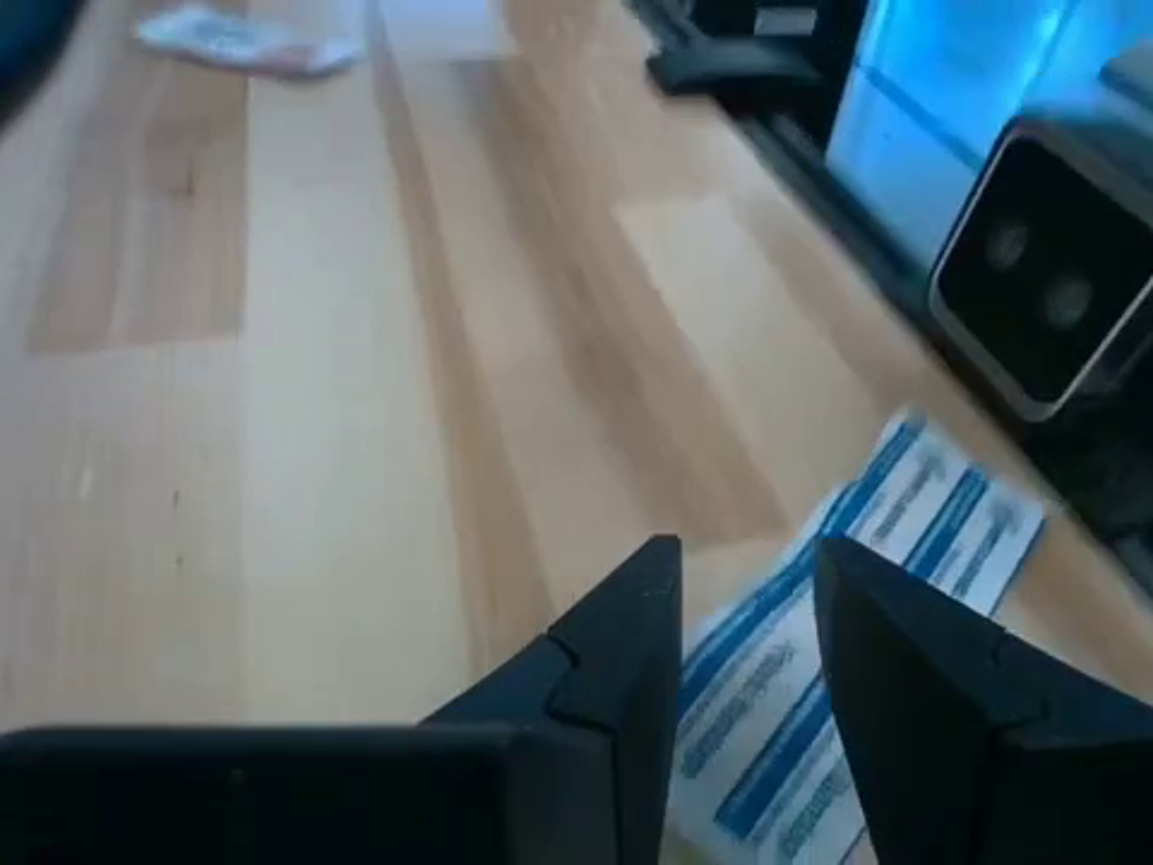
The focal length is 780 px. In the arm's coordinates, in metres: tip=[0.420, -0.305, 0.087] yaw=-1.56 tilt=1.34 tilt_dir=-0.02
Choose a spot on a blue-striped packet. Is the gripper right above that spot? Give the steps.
Blue-striped packet: pixel (760, 803)
Where the gripper would land: (732, 669)
Offset right in the image ≈ 0.004 m
Offset up in the image ≈ -0.019 m
Image right, in the arm's axes = (cos(yaw), sin(yaw)) = (cos(-1.56), sin(-1.56)) = (0.011, -1.000)
Image up, in the arm's axes = (-sin(yaw), cos(yaw)) = (1.000, 0.011)
Move = offset right · image right + offset up · image up = 0.004 · (0.011, -1.000) + (-0.019) · (1.000, 0.011) = (-0.019, -0.004) m
Goal = tip + move = (0.420, -0.305) + (-0.019, -0.004) = (0.401, -0.309) m
Length of the move = √((-0.019)² + (-0.004)²) = 0.019 m
Lined up (within 0.02 m)? 0.019 < 0.02, so yes
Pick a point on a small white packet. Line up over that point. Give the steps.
Small white packet: pixel (205, 34)
Where the gripper would land: (732, 669)
Offset right in the image ≈ -0.172 m
Offset up in the image ≈ 0.204 m
Image right, in the arm's axes = (cos(yaw), sin(yaw)) = (cos(-1.56), sin(-1.56)) = (0.011, -1.000)
Image up, in the arm's axes = (-sin(yaw), cos(yaw)) = (1.000, 0.011)
Move = offset right · image right + offset up · image up = -0.172 · (0.011, -1.000) + 0.204 · (1.000, 0.011) = (0.202, 0.174) m
Goal = tip + move = (0.420, -0.305) + (0.202, 0.174) = (0.622, -0.131) m
Length of the move = √(0.202² + 0.174²) = 0.267 m
Already lined up (within 0.02 m)? 0.267 ≥ 0.02, so no
